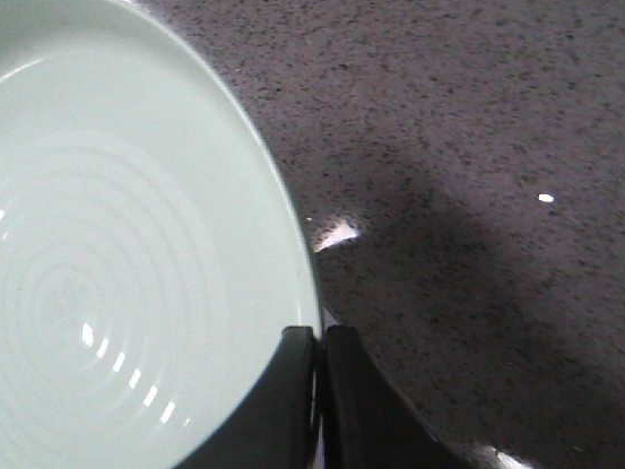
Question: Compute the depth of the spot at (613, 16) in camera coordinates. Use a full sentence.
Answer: The spot at (613, 16) appears at a camera distance of 10.0 in.

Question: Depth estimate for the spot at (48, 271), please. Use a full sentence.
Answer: In camera coordinates, the spot at (48, 271) has a depth of 6.2 in.

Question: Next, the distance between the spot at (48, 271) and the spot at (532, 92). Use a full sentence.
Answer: The distance separating the spot at (48, 271) and the spot at (532, 92) is roughly 8.6 in.

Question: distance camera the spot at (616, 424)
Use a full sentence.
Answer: From where the picture was taken, the spot at (616, 424) is about 8.5 in away.

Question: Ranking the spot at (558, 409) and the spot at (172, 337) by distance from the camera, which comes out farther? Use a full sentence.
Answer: Comparing the spot at (558, 409) with the spot at (172, 337), the object at greater depth is the spot at (558, 409).

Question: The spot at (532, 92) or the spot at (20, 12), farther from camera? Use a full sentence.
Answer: Of the spot at (532, 92) and the spot at (20, 12), the more remote from the camera is the spot at (532, 92).

